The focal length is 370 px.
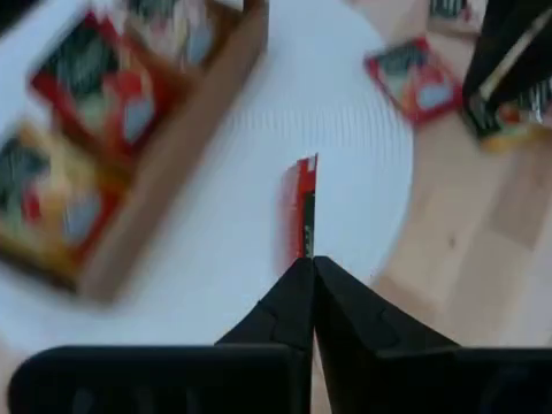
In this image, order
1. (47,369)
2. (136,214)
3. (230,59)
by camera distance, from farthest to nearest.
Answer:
(230,59), (136,214), (47,369)

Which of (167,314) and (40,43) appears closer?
(167,314)

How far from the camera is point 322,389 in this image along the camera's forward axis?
0.238m

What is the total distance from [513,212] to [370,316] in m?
0.272

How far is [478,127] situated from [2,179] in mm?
335

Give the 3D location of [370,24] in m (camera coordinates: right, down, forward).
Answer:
(0.085, -0.164, 0.333)

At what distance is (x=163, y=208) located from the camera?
9.98 inches

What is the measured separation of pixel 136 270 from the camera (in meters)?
0.251

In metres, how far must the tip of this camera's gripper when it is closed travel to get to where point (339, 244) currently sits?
0.163

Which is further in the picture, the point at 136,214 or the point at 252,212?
the point at 252,212

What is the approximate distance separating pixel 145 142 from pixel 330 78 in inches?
6.35

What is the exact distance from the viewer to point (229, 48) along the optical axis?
25.8cm

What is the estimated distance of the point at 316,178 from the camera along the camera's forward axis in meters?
0.283

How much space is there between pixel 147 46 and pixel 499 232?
286 mm

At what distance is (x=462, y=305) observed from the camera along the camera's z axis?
261 mm

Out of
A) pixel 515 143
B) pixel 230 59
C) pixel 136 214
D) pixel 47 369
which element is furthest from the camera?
pixel 515 143

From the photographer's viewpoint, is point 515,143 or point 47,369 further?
point 515,143

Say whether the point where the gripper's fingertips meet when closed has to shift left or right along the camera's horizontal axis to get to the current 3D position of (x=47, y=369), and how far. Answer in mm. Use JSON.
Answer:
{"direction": "left", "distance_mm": 33}

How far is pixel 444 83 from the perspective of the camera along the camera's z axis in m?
0.309

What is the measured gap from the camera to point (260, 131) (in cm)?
29.4

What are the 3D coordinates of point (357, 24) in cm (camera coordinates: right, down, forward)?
(7.3, -16.3, 33.2)

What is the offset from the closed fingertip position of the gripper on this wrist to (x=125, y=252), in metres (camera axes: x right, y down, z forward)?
(-0.102, 0.007, 0.116)

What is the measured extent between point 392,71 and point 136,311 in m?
0.270

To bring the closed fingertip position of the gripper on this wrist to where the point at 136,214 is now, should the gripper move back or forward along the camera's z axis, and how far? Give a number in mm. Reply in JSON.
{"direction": "forward", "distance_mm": 110}

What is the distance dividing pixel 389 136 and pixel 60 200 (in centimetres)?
23.8

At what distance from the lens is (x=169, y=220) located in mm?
267

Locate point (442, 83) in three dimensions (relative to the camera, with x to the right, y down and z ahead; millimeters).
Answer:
(139, -104, 309)
